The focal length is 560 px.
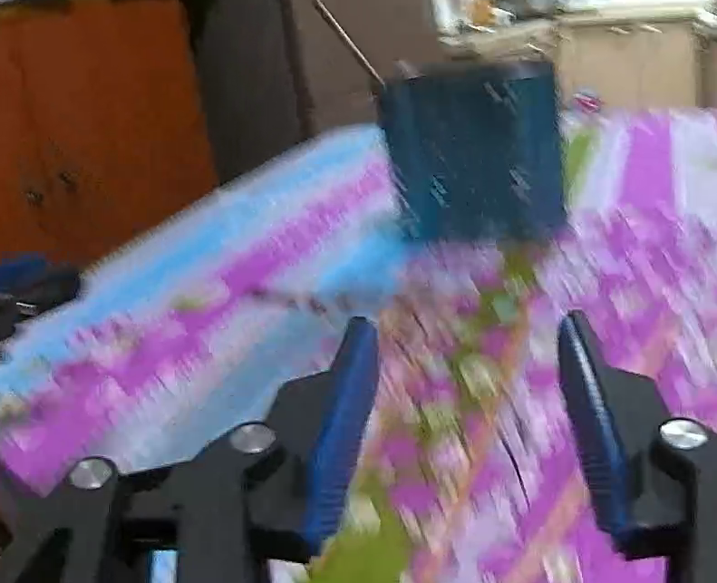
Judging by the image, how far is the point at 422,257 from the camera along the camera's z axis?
44.4cm

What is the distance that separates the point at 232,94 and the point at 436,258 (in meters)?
0.95

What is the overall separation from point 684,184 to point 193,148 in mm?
1002

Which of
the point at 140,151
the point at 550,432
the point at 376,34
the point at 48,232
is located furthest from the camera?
the point at 376,34

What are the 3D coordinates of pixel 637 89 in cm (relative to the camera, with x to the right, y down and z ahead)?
(157.4, -113.2, 272.6)

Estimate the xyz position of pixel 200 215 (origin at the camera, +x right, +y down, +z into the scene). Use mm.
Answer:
(-202, -90, 685)

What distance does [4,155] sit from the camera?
0.81m

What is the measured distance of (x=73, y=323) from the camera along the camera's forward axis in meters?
0.47

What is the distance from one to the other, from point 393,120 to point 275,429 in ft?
1.20

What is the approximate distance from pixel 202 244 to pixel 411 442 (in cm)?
39.0

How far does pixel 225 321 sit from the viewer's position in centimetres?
42.1

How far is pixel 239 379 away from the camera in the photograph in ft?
1.14

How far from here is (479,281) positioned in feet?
1.27

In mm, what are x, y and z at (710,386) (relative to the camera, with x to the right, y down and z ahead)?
(170, 54, 234)

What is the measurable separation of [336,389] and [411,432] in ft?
0.61

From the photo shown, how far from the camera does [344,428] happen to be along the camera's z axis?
0.09m

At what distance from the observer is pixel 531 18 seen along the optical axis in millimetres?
2747

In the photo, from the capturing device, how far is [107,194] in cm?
100.5

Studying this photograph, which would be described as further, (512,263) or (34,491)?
(512,263)

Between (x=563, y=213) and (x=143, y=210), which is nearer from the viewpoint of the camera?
(x=563, y=213)

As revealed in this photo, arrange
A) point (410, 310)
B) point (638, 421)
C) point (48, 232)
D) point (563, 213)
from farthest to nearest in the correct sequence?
point (48, 232)
point (563, 213)
point (410, 310)
point (638, 421)

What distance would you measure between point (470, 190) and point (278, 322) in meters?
0.17

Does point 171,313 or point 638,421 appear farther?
point 171,313
